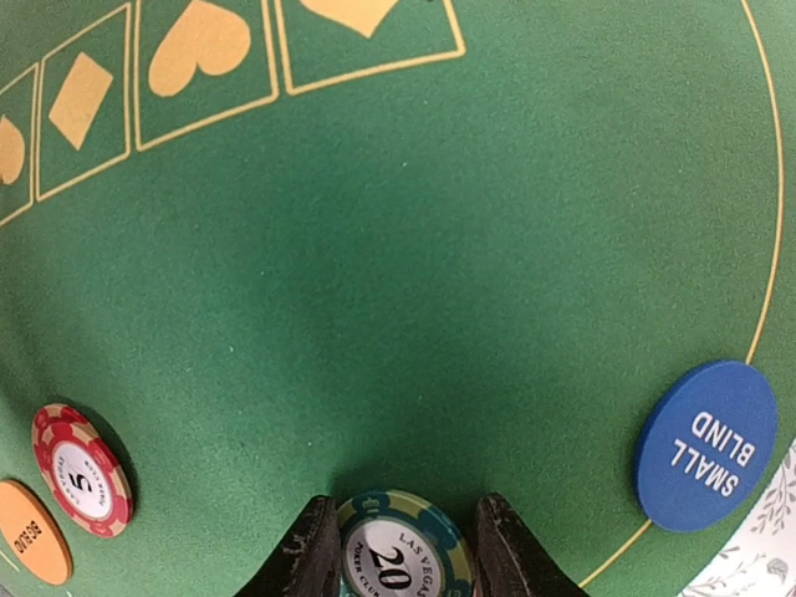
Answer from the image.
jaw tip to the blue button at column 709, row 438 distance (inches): 3
